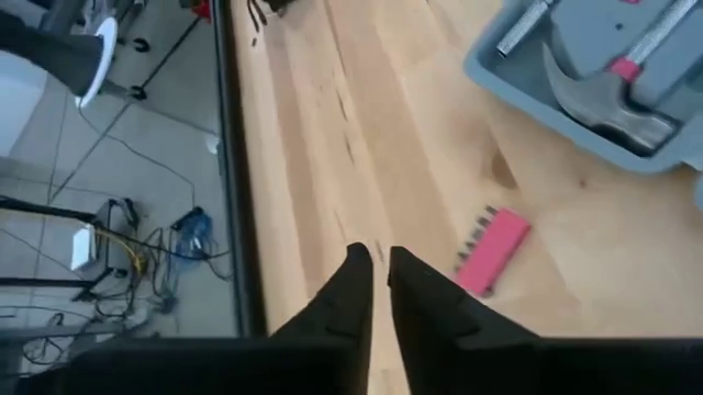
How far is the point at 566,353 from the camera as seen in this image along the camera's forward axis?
0.035 m

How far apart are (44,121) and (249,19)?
17.228 feet

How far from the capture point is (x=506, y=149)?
214 millimetres

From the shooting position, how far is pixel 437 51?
10.28 inches

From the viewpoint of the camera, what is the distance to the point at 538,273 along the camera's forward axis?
0.623 feet

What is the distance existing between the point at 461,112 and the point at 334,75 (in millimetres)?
137

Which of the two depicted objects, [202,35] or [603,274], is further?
[202,35]

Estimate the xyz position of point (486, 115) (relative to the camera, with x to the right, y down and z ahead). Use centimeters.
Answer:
(8.5, -5.5, 22.8)

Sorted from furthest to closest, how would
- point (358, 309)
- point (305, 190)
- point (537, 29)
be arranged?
point (305, 190)
point (537, 29)
point (358, 309)

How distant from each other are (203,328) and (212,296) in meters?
0.157

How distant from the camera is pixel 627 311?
16.4cm

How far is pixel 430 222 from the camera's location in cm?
23.6

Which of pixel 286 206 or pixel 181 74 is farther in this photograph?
pixel 181 74

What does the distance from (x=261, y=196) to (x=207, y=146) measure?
1879 mm

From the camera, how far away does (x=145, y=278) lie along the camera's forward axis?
217.7cm

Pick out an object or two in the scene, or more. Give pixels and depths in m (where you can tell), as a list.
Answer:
- narrow slit (378, 263)
- hammer (599, 104): 0.170 m

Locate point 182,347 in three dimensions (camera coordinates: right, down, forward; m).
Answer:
(-0.016, 0.014, 0.034)

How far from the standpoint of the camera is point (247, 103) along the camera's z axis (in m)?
0.406
